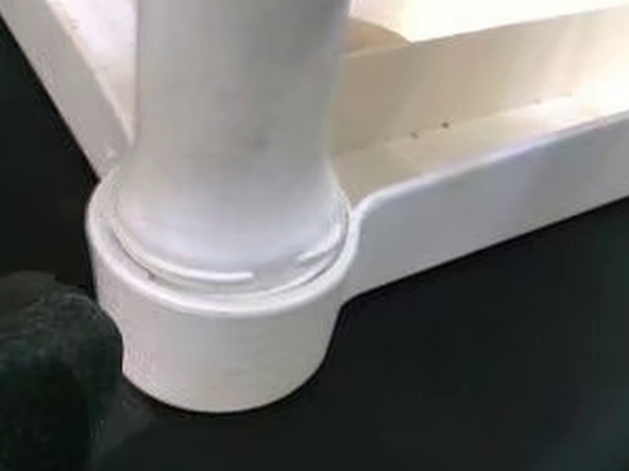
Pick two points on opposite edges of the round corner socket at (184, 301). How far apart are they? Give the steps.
True size: about 5.3 cm
Opposite edges: (97, 284), (333, 332)
Size in the image = sqrt((333 - 97)^2 + (332 - 284)^2) = 241 px
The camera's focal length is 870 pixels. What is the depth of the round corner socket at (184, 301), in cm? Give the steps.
Depth = focal length * true size / size in the image = 870 * 5.3 / 241 = 19.1 cm
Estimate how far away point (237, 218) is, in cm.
16.9
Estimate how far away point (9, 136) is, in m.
0.24
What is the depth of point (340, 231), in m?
0.19
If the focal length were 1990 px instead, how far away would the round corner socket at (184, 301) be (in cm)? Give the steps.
Depth = focal length * true size / size in the image = 1990 * 5.3 / 241 = 43.8 cm
